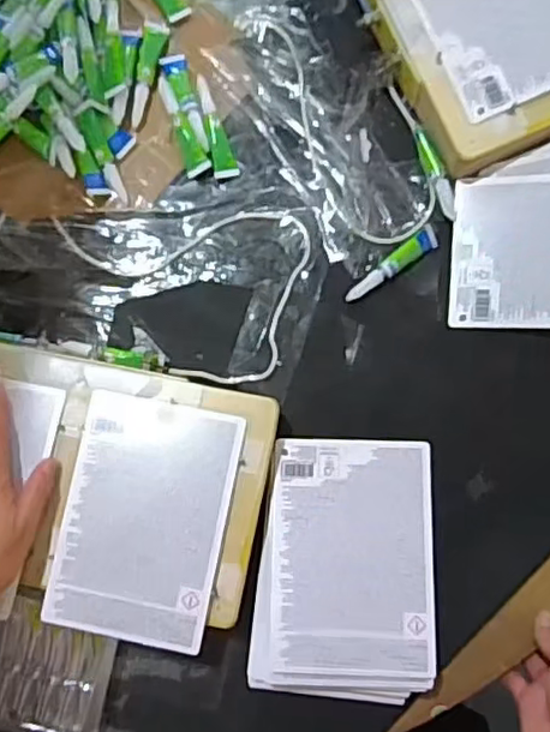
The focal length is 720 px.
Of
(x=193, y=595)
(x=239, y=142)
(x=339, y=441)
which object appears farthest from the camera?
(x=239, y=142)

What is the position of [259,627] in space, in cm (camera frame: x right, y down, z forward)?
(-1.1, 19.0, 50.5)

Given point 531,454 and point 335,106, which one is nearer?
point 531,454

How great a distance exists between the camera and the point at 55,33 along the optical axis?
1.955 feet

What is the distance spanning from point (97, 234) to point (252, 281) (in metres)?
0.130

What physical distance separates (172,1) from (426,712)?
59.2 cm

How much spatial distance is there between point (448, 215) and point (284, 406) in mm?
194

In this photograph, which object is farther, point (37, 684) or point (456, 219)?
point (456, 219)

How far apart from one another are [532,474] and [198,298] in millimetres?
289

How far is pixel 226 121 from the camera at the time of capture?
60.4cm

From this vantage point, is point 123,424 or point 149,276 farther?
point 149,276

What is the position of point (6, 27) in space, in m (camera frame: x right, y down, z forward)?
(-0.213, -0.265, 0.600)

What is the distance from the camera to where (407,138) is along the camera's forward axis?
599 mm

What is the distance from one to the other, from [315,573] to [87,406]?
20.5 cm

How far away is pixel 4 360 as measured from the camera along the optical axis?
533mm

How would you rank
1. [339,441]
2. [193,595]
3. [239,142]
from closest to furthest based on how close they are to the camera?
[193,595]
[339,441]
[239,142]

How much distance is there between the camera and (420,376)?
1.838 ft

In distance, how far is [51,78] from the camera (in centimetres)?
58.6

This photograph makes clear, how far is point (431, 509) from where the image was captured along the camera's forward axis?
1.701 ft

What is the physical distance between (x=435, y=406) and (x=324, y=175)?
0.203m

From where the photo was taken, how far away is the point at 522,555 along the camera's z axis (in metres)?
0.531

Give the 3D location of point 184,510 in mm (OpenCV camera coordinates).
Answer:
(-64, 104, 501)

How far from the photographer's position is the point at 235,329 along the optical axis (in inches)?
22.52
